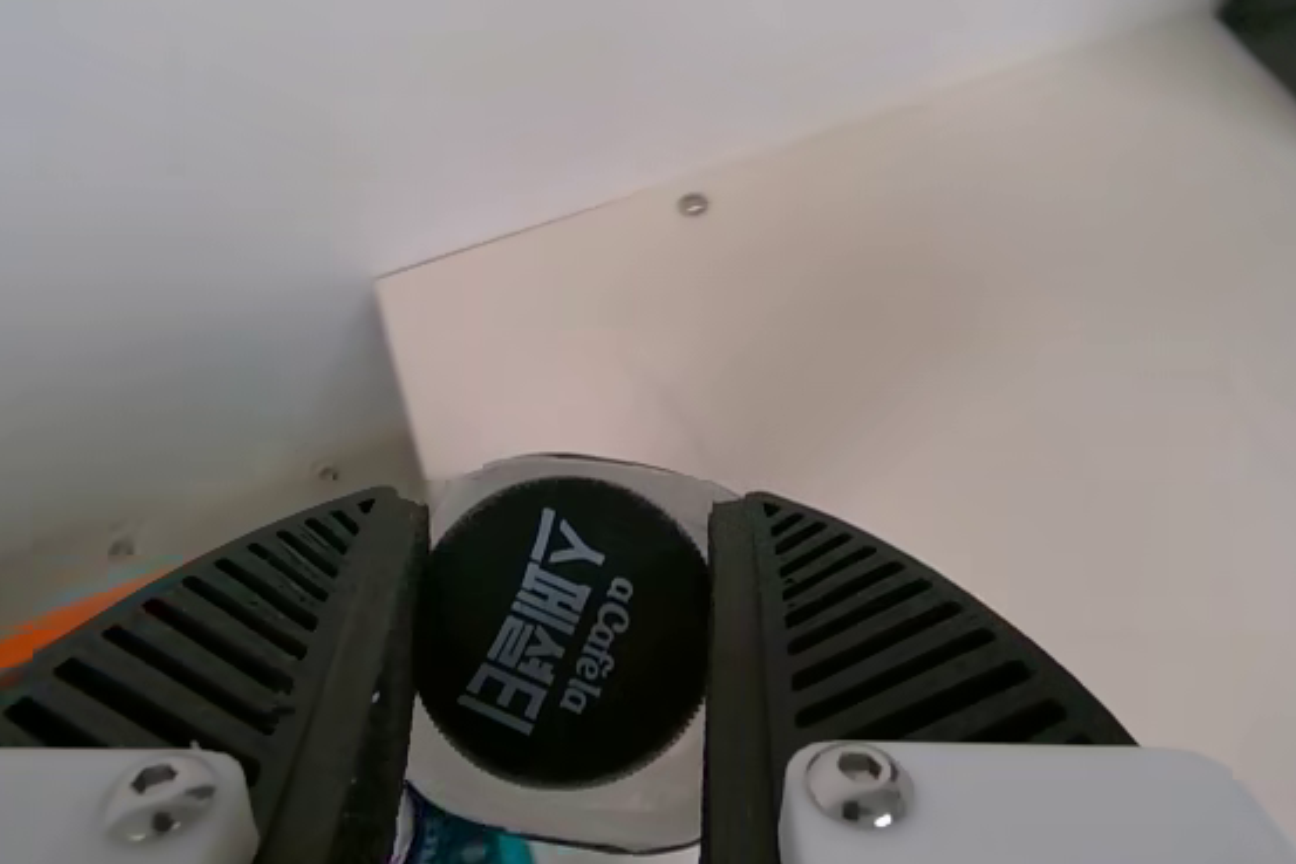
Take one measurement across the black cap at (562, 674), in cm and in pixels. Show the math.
Actual span ≈ 3.7 cm
Edge pixels: (562, 478), (562, 785)
Span in the image = 785 − 478 = 307 px
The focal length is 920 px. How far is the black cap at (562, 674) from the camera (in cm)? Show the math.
Distance = focal length × actual span / span in the image = 920 × 3.7 / 307 = 11.1 cm
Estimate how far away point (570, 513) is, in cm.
11.5
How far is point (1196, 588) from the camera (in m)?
0.376
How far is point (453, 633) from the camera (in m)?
0.113
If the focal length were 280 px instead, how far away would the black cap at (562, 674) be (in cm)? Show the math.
Distance = focal length × actual span / span in the image = 280 × 3.7 / 307 = 3.4 cm
